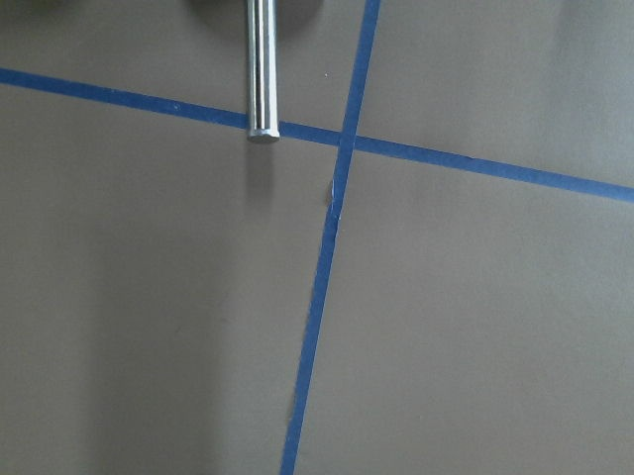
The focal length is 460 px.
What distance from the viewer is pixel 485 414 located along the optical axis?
1.093ft

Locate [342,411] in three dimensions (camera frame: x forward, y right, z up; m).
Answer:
(0.326, 0.017, -0.125)

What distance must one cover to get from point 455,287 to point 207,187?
18.7cm

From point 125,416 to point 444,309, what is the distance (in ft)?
0.771

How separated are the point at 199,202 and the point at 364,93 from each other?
0.444 ft

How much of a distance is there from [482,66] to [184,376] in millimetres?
299

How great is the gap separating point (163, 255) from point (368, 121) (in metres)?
0.168

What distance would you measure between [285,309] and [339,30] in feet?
0.640

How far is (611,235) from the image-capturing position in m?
0.332

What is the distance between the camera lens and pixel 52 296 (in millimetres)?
309

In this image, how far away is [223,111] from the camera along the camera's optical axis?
31.0cm

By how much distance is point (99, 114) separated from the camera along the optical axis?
0.999ft

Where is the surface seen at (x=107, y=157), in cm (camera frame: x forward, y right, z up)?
(30.6, -14.1, 5.2)

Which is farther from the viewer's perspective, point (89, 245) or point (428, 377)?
point (428, 377)

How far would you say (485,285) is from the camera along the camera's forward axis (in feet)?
1.076

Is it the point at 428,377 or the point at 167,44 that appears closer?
the point at 167,44

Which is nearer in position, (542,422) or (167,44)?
(167,44)

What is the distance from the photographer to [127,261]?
12.24 inches

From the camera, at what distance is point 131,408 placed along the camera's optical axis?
31.6 centimetres

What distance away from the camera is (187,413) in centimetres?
31.9

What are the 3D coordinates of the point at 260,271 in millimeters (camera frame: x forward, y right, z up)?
(317, -40, -25)
